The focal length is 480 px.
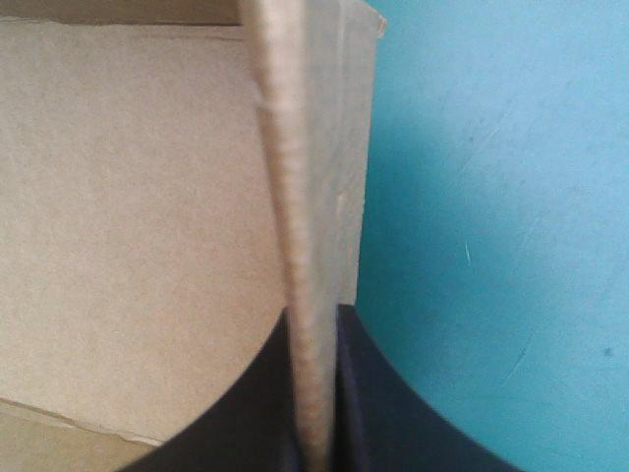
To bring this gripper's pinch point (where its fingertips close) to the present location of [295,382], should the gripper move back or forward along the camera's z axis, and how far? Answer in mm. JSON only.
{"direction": "back", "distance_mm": 39}

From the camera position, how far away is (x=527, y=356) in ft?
0.793

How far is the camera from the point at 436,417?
0.074 m

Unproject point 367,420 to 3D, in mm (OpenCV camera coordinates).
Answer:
(8, 31, 72)

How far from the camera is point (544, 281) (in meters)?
0.237

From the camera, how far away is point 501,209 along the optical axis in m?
0.241

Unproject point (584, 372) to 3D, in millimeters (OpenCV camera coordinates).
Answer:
(129, 76, 233)

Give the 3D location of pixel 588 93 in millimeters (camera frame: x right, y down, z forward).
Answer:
(126, -55, 224)

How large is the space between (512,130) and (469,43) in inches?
1.86

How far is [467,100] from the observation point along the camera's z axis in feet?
0.795

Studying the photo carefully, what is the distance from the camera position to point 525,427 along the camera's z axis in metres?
0.243

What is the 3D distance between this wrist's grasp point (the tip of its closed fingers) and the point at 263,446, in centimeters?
5.9

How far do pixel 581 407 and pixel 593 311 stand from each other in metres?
0.047

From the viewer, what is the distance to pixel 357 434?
0.069 meters

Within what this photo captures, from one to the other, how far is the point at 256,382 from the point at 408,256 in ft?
0.605

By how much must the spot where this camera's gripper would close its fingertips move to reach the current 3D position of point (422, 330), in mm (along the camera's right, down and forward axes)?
(56, 30, 135)

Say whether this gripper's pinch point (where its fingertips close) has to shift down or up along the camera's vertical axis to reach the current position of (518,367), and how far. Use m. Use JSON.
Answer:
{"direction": "down", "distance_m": 0.044}

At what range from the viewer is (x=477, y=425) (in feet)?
0.823

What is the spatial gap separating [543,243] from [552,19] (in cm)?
10.5

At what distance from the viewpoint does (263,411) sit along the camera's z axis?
0.243 feet

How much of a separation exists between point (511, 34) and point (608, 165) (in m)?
0.076

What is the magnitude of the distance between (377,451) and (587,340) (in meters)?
0.210
